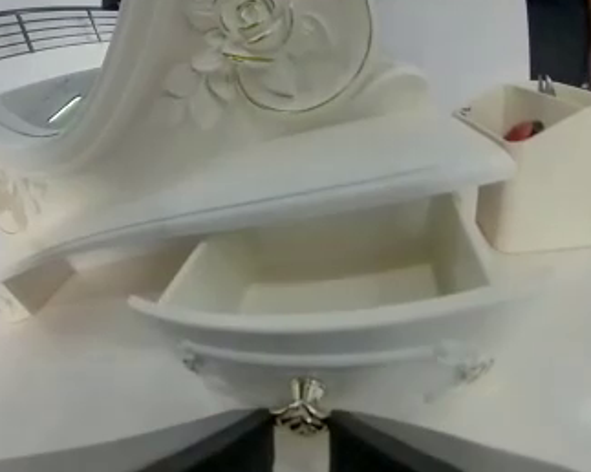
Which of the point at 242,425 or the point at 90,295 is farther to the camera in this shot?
the point at 90,295

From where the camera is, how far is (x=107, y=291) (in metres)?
0.309

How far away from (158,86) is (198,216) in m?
0.170

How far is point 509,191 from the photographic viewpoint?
153mm

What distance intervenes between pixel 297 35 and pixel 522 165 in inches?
7.04

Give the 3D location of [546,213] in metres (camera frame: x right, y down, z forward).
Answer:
(0.174, -0.022, 0.152)

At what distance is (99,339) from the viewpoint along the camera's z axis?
239 millimetres

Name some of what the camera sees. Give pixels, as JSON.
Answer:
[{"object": "shallow cream drawer", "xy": [321, 293]}]

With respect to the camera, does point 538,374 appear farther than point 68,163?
No

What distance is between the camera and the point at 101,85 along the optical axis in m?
0.230

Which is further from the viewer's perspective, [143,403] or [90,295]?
[90,295]

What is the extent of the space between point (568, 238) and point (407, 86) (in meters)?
0.173

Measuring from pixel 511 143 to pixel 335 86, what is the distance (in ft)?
0.440

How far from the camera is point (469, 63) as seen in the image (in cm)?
20.0

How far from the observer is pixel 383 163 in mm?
125

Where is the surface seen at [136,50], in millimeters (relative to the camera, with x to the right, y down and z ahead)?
(-138, -164, 207)

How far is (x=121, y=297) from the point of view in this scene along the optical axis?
0.288 metres

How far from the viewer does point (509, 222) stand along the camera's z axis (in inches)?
6.49
